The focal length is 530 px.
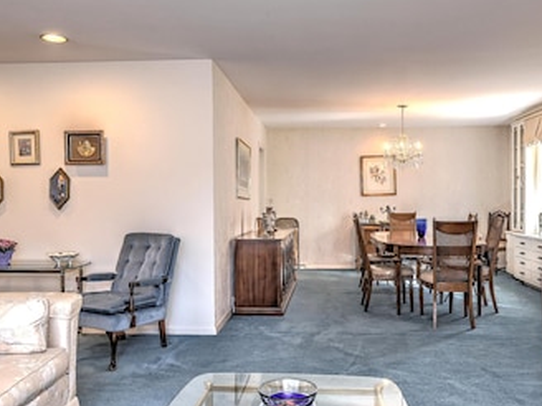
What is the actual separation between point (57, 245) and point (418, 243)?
3.39m

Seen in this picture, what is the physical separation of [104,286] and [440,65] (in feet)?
11.6

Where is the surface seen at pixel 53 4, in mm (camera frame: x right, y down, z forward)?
(-1303, -1195, 3246)

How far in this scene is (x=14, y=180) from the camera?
471cm

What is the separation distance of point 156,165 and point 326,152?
480 cm

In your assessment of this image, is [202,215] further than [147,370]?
Yes

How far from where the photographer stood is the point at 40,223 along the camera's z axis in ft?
15.4

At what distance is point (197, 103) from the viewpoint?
14.9 ft

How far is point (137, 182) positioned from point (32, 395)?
2586 millimetres

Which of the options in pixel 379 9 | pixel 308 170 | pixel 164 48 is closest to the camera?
pixel 379 9

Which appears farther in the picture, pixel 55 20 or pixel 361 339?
pixel 361 339

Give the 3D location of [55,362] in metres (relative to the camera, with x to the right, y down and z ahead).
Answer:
(-1.00, 0.74, 2.47)

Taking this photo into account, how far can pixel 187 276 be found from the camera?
15.1ft

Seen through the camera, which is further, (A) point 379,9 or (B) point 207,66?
(B) point 207,66

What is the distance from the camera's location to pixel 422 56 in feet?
14.4

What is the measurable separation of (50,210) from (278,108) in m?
3.25

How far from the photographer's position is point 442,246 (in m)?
4.72

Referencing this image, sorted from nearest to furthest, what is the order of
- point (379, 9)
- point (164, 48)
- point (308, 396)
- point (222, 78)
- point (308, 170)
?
1. point (308, 396)
2. point (379, 9)
3. point (164, 48)
4. point (222, 78)
5. point (308, 170)

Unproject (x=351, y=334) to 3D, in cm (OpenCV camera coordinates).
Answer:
(69, 113, 450)

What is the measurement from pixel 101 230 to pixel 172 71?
59.1 inches

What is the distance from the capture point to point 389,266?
6143mm

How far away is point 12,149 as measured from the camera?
4.70 metres

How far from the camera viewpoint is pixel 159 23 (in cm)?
360
